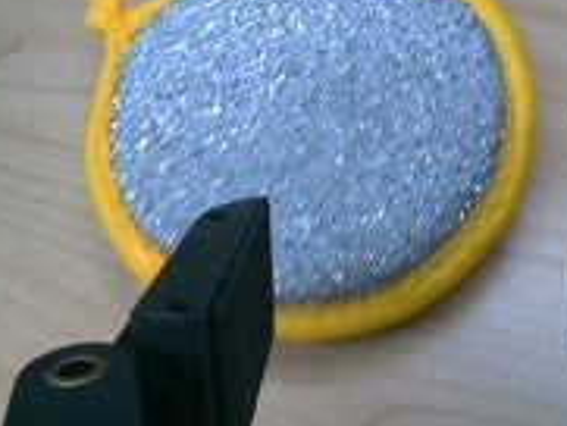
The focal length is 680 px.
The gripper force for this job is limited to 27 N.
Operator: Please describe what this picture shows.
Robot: A black gripper finger extends over a round, silvery, sparkling pad with a yellow border, which rests on a light wood-grain surface.
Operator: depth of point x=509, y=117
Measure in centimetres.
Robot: 16.1 centimeters.
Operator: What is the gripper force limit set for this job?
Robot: 27 N
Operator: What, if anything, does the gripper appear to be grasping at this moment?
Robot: The gripper does not appear to be grasping anything.
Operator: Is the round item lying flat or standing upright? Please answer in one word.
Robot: Flat
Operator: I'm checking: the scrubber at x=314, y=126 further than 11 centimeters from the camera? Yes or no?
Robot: Yes.
